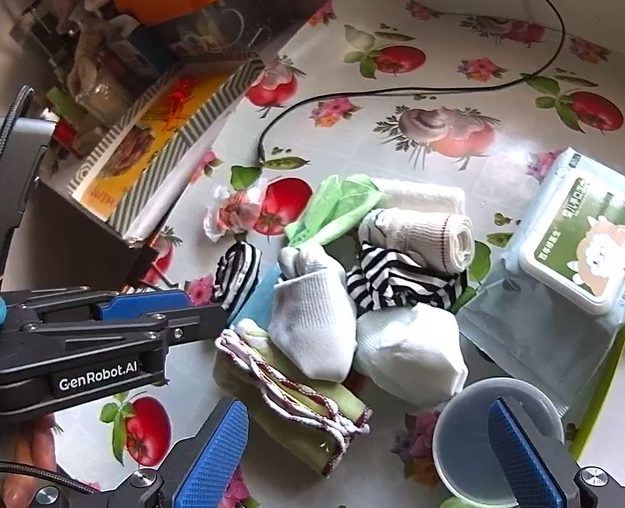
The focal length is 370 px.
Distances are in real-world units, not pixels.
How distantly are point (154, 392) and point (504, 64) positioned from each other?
0.530 metres

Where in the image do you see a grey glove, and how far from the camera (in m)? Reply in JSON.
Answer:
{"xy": [312, 327], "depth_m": 0.222}

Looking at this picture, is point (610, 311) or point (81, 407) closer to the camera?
point (610, 311)

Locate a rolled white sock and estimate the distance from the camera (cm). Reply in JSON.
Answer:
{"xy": [421, 236], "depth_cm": 23.5}

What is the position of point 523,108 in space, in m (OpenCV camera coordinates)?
(0.213, -0.162, 0.324)

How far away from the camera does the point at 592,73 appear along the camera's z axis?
32.2 centimetres

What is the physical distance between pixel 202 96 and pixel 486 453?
60.4 cm

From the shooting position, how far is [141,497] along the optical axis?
0.067 m

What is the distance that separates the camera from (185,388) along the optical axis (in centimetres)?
30.5

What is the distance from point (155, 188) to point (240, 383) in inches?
13.14

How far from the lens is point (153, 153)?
51.7 centimetres

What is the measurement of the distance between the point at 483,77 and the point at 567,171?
216mm

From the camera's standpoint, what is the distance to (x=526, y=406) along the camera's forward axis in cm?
15.6

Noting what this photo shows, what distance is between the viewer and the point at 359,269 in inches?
10.58

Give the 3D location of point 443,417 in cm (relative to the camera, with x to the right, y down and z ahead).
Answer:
(6.6, 8.4, 16.8)

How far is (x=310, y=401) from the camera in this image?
0.219 meters

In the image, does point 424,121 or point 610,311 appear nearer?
point 610,311

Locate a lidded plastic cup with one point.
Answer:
(481, 453)

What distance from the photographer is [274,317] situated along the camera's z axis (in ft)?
0.799

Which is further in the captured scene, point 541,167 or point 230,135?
point 230,135
